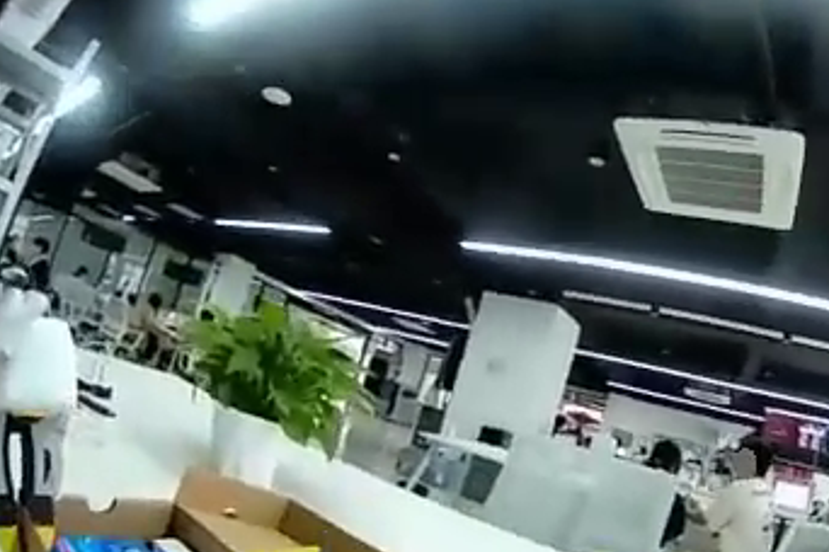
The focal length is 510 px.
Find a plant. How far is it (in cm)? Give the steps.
Pixel: (263, 364)
Opposite edges: (245, 411), (304, 322)
Apparent size = sqrt((304 - 245)**2 + (411 - 322)**2) = 107 px
True size ~ 19.0 cm
Depth = focal length * true size / apparent size = 510 * 19.0 / 107 = 90.6 cm
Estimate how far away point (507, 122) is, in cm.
280.8
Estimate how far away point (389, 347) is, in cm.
510.3
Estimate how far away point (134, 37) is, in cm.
270.9
